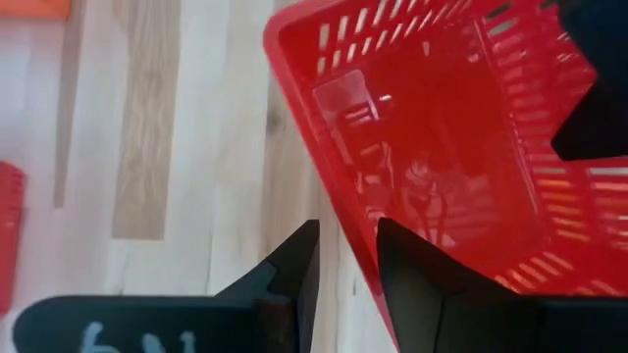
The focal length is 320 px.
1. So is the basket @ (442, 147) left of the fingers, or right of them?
Hmm, right.
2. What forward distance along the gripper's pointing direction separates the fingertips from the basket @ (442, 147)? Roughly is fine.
8 cm forward.
